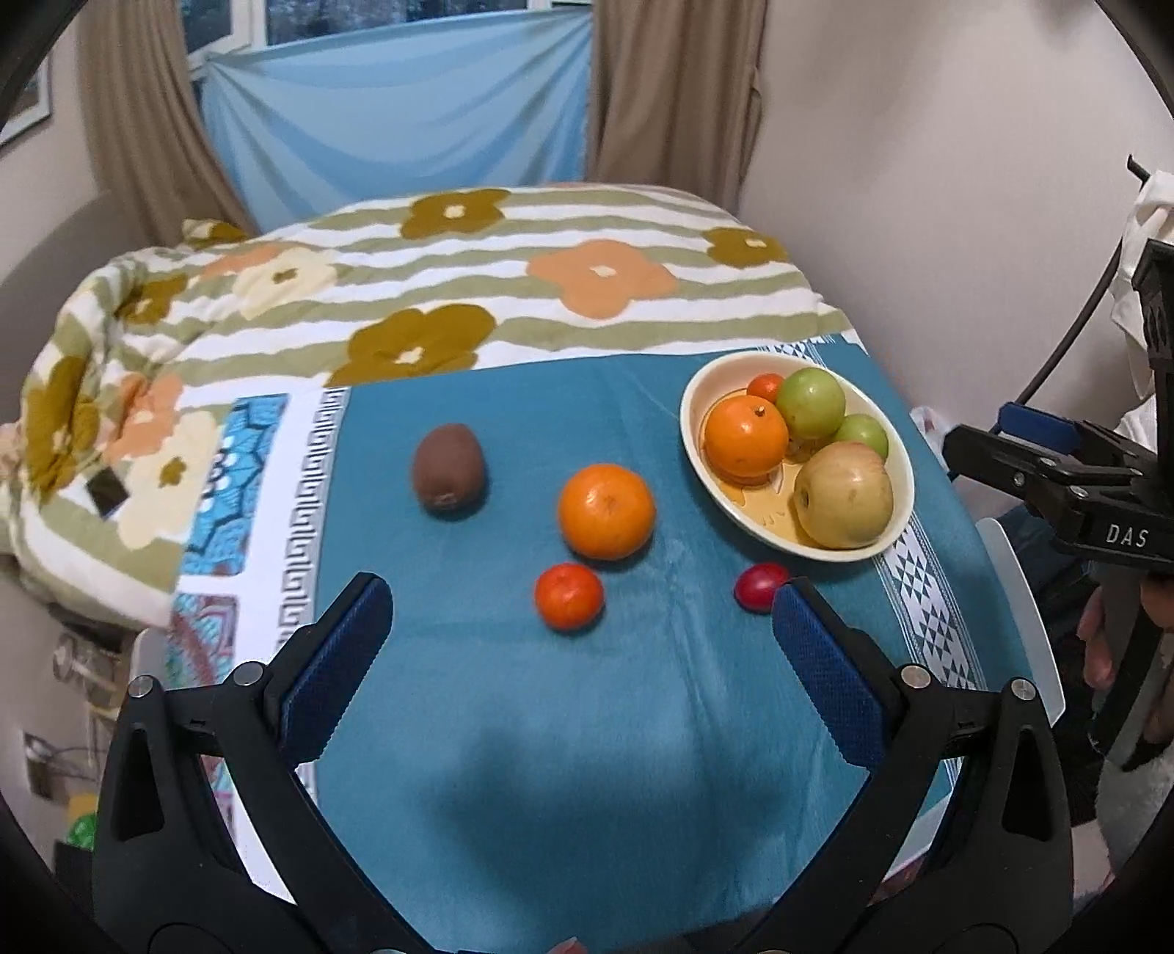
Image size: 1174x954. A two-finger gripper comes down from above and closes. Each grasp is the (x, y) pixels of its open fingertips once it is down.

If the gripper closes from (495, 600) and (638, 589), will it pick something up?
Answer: Yes

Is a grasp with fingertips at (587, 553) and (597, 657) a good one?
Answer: No

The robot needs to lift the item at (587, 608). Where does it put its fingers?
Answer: [[517, 599], [618, 607]]

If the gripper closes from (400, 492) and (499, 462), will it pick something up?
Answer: Yes

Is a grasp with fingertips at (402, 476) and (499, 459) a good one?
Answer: Yes

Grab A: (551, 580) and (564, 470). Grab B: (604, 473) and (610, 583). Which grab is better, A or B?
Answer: B

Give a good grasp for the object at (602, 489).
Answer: [[541, 512], [668, 536]]

